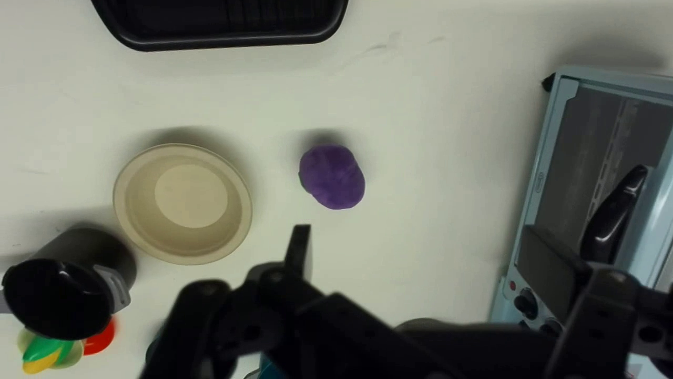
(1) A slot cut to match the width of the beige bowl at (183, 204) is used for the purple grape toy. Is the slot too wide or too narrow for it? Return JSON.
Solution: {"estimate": "too wide"}
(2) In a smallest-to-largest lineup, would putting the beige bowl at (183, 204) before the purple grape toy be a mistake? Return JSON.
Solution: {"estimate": "yes"}
